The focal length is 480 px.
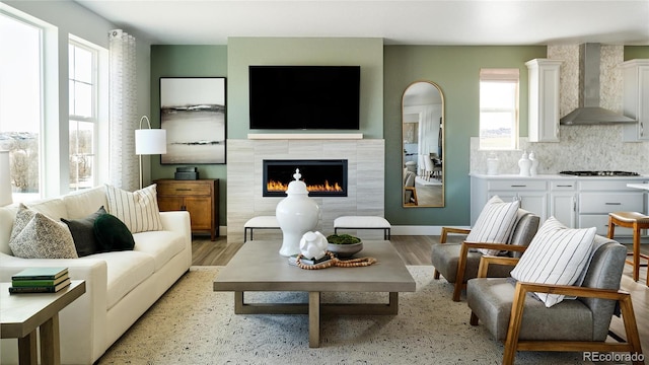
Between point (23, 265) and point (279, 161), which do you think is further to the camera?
point (279, 161)

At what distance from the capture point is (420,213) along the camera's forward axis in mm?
6734

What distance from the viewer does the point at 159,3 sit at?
4.72 meters

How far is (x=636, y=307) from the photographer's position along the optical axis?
11.9ft

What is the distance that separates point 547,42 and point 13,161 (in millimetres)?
6230

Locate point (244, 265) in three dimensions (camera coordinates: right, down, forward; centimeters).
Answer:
(-53, 55, 321)

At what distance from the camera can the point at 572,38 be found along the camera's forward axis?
6152mm

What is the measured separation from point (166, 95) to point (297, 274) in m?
4.45

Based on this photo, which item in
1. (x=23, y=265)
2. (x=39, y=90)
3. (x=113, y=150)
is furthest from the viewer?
(x=113, y=150)

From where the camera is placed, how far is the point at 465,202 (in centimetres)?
673

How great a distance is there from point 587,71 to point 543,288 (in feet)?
16.5

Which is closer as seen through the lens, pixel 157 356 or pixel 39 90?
pixel 157 356

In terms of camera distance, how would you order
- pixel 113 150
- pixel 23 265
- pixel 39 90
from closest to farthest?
pixel 23 265 < pixel 39 90 < pixel 113 150

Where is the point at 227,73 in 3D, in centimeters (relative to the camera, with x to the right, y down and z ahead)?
(-127, -143, 634)

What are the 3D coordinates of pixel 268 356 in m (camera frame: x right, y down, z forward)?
(-0.32, 0.99, 2.74)

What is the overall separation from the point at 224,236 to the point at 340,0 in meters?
3.52

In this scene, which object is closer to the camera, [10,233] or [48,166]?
[10,233]

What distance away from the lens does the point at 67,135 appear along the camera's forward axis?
14.9ft

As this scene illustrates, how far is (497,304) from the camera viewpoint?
8.66 feet

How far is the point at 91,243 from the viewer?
3.43m

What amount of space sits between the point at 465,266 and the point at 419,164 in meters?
3.12

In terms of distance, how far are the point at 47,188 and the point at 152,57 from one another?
2787mm

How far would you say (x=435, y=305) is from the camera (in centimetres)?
362
